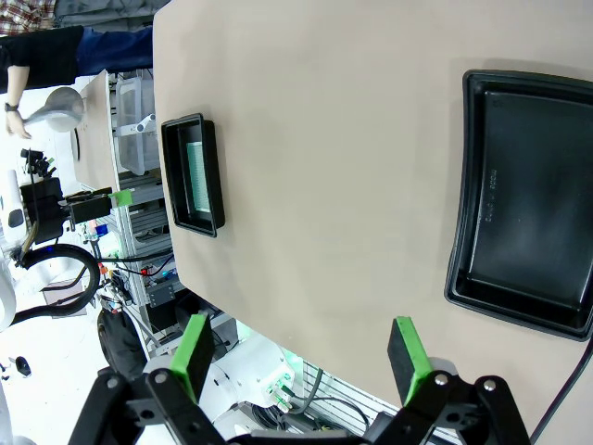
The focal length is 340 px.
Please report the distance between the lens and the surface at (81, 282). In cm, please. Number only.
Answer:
211.8
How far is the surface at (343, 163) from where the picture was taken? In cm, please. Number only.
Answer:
33.9
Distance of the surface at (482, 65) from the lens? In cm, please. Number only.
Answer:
21.4
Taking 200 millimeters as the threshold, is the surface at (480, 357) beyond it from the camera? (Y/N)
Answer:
Y
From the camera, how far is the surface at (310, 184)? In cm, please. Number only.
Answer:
37.8
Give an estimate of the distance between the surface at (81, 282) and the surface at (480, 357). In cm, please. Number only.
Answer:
258.8
